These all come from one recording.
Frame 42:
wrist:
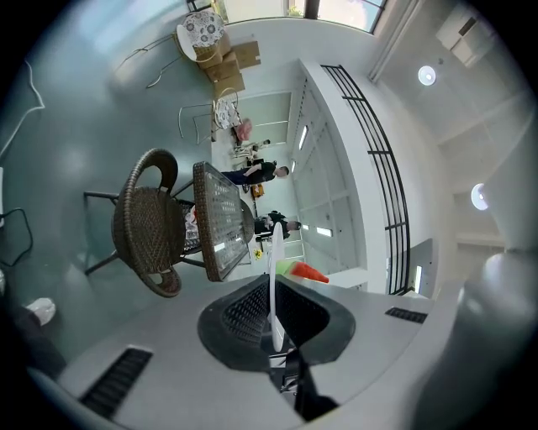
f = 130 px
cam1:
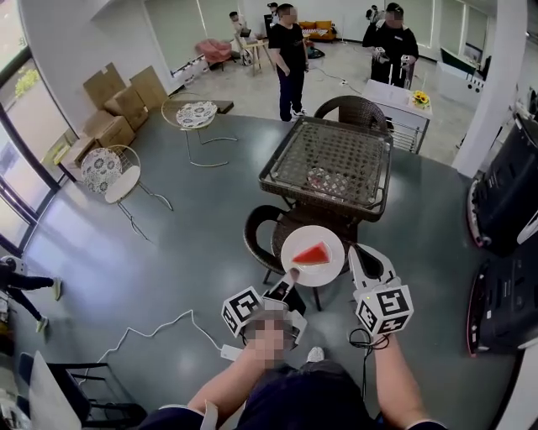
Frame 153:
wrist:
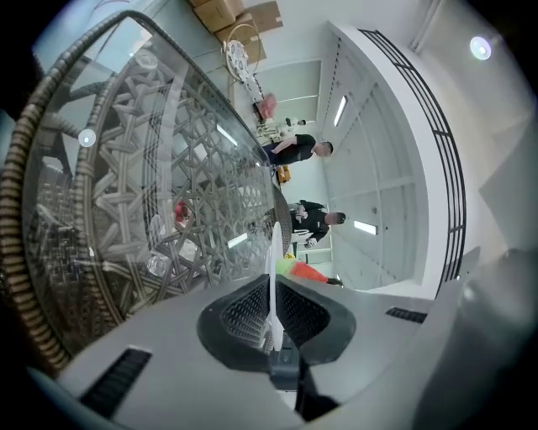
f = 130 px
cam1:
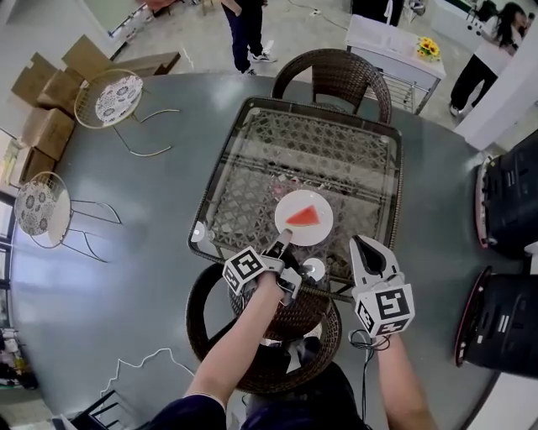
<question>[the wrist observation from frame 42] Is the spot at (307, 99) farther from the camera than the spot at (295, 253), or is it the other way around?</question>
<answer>The spot at (295, 253)</answer>
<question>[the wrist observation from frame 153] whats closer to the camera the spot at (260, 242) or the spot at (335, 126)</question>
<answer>The spot at (260, 242)</answer>
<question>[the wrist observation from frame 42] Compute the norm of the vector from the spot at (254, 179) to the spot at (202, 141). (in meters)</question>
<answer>1.10 meters</answer>
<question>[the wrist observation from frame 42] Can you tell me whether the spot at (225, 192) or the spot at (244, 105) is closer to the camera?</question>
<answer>The spot at (225, 192)</answer>
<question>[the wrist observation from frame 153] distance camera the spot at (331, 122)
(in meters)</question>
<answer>4.02 meters</answer>
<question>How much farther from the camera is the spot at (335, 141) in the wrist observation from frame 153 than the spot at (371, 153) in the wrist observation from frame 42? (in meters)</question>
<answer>2.16 meters</answer>
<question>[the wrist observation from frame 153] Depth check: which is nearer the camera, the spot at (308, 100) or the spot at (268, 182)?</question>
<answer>The spot at (268, 182)</answer>
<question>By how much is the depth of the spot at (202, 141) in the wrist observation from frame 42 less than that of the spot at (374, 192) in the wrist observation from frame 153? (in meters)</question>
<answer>0.75 meters</answer>
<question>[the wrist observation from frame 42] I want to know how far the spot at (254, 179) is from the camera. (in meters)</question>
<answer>2.32 meters</answer>
